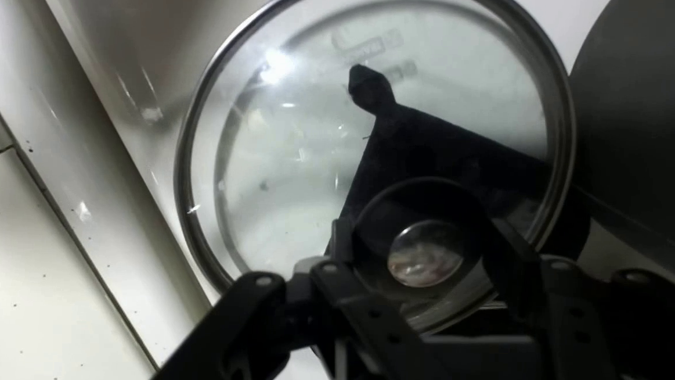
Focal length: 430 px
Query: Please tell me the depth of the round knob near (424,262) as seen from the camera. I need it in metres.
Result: Roughly 0.154 metres.
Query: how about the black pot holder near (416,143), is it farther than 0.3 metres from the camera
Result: No.
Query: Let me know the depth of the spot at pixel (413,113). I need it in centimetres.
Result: It's roughly 20.6 centimetres from the lens.
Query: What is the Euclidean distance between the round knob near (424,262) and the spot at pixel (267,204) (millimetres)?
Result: I get 94 millimetres.
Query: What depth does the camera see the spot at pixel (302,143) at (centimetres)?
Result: 20.6 centimetres.
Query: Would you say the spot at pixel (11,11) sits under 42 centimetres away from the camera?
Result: Yes.
